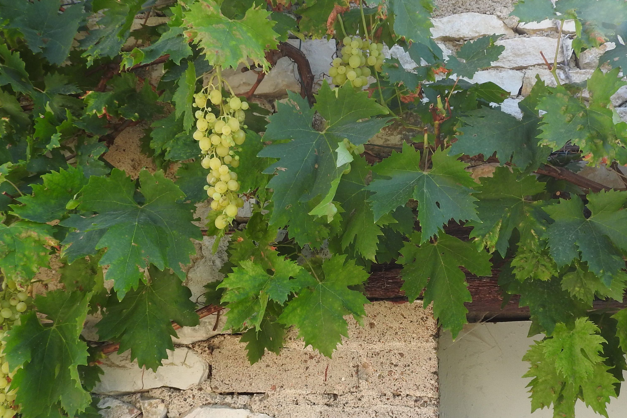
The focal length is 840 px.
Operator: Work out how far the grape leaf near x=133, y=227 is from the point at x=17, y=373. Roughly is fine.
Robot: Around 25 centimetres, point to point.
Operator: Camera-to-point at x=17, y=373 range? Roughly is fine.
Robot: It's roughly 98 centimetres from the lens.
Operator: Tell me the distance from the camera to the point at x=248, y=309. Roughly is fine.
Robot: 94 centimetres.
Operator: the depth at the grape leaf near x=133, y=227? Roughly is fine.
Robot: Somewhere near 89 centimetres.
